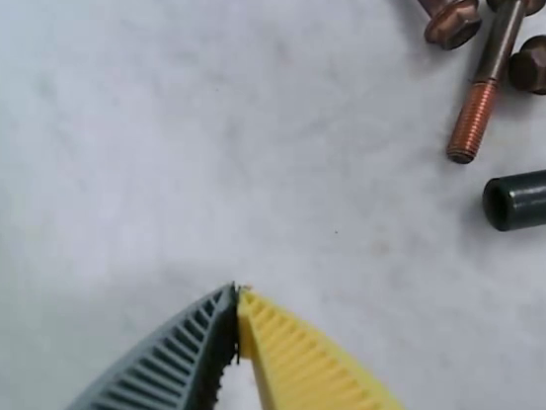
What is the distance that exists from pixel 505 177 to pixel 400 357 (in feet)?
0.224

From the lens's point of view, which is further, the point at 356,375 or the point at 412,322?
the point at 412,322

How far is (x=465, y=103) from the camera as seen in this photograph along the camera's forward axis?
6.43 inches

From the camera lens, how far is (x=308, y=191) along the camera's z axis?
6.36 inches

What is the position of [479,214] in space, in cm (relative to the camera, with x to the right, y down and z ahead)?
(7.2, 0.3, 15.8)

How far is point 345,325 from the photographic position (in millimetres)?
150

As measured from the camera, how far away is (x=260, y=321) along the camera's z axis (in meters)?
0.116

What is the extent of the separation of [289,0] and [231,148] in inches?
2.61

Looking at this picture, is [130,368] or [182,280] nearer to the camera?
[130,368]

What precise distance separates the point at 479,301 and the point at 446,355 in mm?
21

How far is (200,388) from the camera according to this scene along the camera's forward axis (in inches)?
3.77

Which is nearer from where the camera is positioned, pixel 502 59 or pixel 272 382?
pixel 272 382

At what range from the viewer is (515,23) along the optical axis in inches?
6.42

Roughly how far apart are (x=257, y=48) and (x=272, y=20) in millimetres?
14

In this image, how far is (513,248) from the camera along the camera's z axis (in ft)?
0.509

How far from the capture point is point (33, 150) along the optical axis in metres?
0.169

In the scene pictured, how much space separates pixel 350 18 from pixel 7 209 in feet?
0.491

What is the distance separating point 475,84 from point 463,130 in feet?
0.064

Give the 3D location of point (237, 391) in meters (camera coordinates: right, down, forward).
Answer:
(-0.011, 0.060, 0.143)

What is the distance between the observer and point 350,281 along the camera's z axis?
6.05 inches

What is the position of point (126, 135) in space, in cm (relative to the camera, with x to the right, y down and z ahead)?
(-5.6, -2.6, 16.9)
